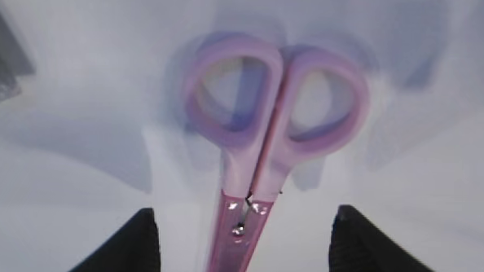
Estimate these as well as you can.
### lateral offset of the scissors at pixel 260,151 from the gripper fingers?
right by 0.006 m

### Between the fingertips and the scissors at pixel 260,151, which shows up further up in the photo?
the scissors at pixel 260,151

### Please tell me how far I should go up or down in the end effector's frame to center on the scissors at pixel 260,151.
up by 0.016 m

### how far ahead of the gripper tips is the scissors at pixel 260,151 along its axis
roughly 0.012 m

